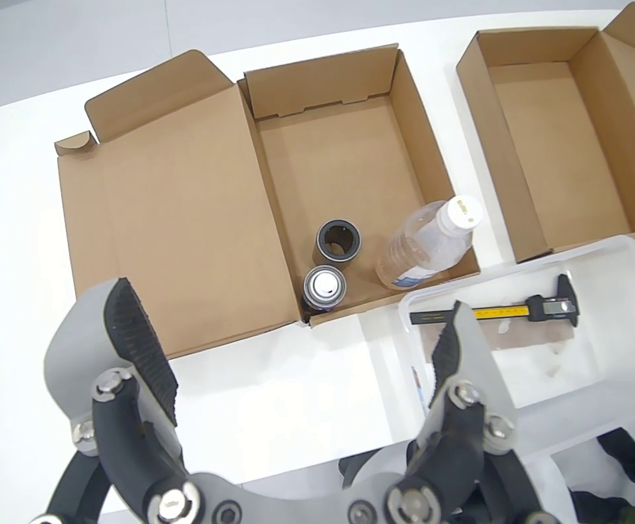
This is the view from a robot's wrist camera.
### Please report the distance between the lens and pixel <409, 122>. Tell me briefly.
Depth: 0.451 m.

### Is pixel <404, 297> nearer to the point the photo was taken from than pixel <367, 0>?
yes

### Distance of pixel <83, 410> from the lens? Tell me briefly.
Maybe 0.083 m.

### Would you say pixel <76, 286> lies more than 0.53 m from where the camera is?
no

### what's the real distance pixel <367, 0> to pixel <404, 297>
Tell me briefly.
~1.746 m

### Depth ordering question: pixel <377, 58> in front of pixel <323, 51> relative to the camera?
yes

